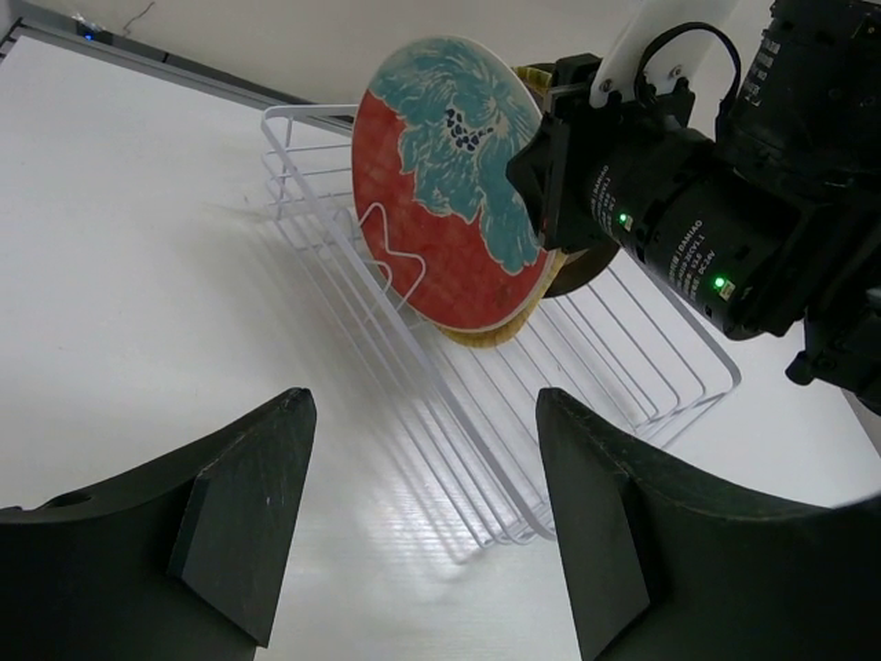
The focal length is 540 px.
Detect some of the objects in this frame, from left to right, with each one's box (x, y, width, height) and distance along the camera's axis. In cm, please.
1. white wire dish rack: [262, 106, 477, 439]; 65.1 cm
2. red floral plate: [352, 37, 203, 296]; 39.8 cm

